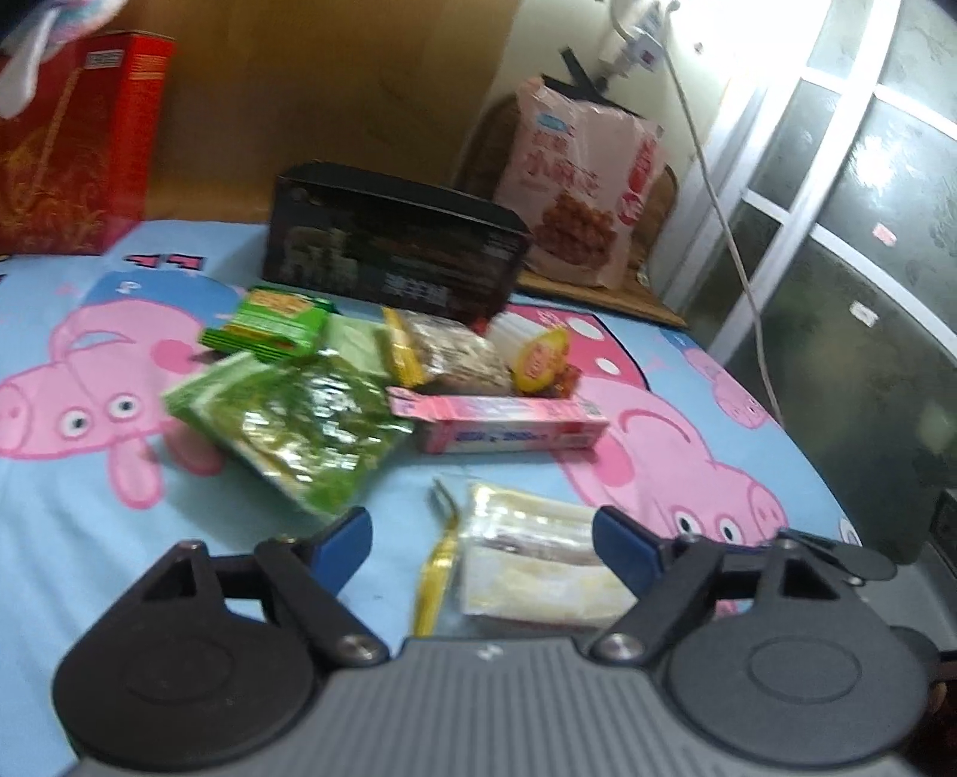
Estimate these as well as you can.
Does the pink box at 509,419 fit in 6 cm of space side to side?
Yes
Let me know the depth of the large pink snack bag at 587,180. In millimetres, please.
Approximately 464 mm.
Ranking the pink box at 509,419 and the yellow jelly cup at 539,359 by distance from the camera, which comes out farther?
The yellow jelly cup is further.
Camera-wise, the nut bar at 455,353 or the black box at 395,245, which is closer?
The nut bar is nearer the lens.
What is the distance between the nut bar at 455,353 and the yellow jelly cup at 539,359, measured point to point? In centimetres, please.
Around 5.4 cm.
